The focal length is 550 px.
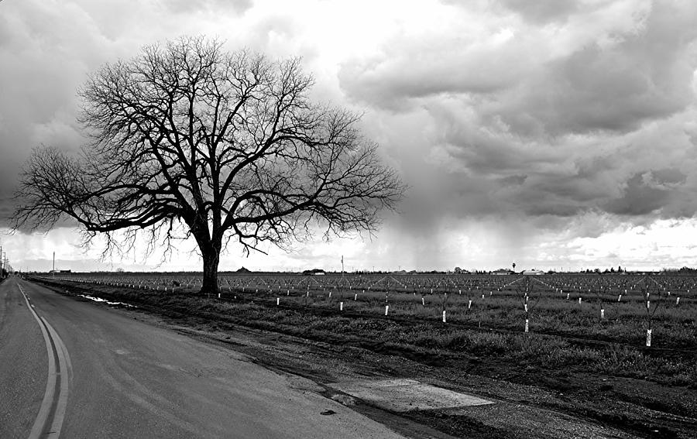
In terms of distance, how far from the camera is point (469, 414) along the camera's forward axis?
7.87 m

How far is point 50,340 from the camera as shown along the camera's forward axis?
46.9ft

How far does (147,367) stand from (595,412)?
8.00m

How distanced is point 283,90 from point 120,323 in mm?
18057

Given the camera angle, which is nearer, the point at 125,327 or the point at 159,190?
the point at 125,327

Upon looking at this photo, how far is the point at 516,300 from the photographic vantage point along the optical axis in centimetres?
3288

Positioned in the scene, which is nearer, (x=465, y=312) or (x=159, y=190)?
(x=465, y=312)

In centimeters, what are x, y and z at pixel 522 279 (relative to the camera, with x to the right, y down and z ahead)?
(2510, 861, 7925)

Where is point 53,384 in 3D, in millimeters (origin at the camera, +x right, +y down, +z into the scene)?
(-4811, 2686, 8938)

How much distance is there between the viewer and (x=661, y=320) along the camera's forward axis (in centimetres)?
2116

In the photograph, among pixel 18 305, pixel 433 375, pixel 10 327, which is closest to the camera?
pixel 433 375

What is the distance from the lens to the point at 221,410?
7.45 m

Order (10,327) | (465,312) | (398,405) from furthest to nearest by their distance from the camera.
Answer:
(465,312) > (10,327) > (398,405)

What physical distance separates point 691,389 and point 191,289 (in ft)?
130

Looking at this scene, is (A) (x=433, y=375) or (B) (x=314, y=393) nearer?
(B) (x=314, y=393)

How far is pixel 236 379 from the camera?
972 cm

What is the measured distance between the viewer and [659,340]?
15344mm

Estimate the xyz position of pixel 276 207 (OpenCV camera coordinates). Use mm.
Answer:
(-4154, -719, 31828)

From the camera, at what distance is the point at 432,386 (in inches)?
396

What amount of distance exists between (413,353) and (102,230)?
24845 mm

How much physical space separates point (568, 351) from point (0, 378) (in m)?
11.7

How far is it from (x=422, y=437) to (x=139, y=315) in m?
20.2

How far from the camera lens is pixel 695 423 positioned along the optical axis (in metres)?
7.95
